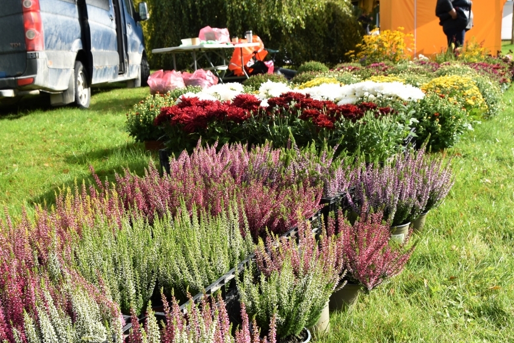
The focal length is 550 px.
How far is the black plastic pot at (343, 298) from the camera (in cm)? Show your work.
Opposite edges: (330, 311), (359, 284)
Actual size: about 22.2 cm
Apparent size = sqrt((359 - 330)^2 + (311 - 284)^2) = 40 px
Distance from the camera = focal length * actual size / apparent size = 550 * 22.2 / 40 = 305.2 cm
